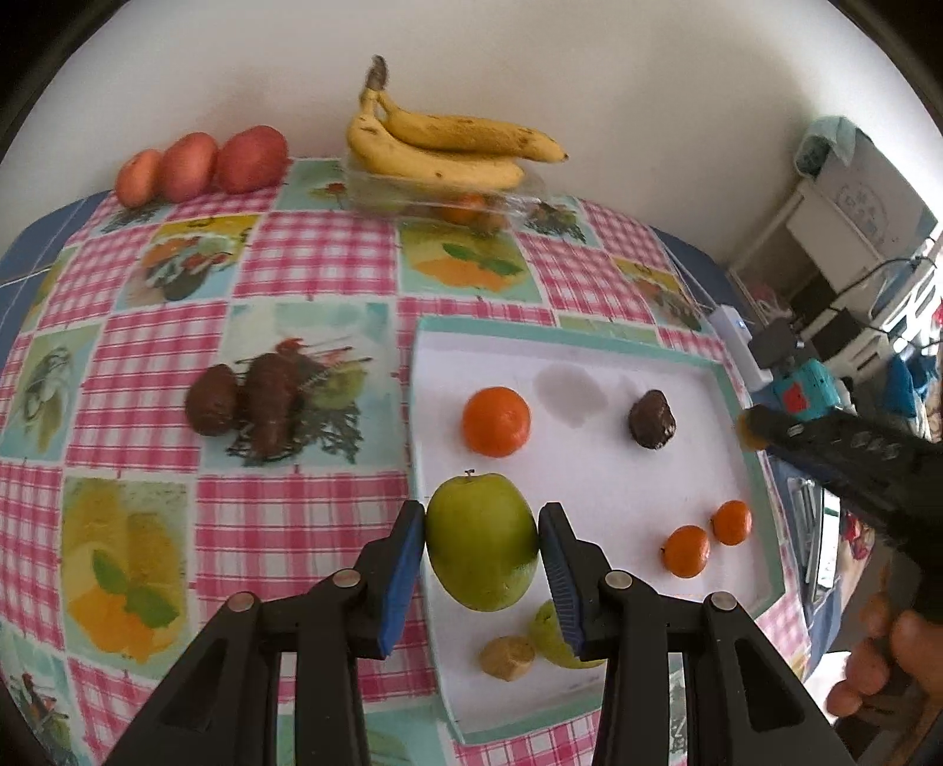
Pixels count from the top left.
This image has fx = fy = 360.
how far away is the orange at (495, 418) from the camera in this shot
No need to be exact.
Roughly 7 in
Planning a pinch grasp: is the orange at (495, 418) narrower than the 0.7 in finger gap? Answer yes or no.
No
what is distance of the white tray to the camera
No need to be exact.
Roughly 9 in
